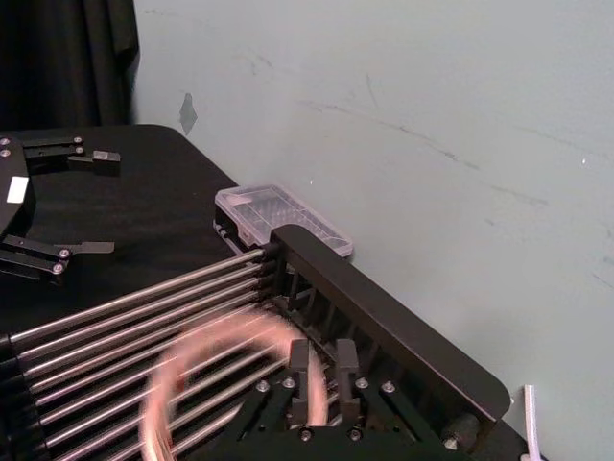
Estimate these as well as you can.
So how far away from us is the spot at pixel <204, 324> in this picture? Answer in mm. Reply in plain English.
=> Along the camera's viewing axis, the spot at pixel <204, 324> is 318 millimeters out.
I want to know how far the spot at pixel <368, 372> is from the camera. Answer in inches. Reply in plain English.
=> The spot at pixel <368, 372> lies at roughly 11.1 inches from the camera.
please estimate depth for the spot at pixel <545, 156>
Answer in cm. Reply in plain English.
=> The depth of the spot at pixel <545, 156> is 24.9 centimeters.
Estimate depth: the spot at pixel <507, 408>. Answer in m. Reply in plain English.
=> From the viewpoint of this photo, the spot at pixel <507, 408> is 0.215 meters away.
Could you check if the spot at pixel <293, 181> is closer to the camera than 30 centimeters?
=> nope
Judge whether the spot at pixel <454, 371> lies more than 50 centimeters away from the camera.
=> nope
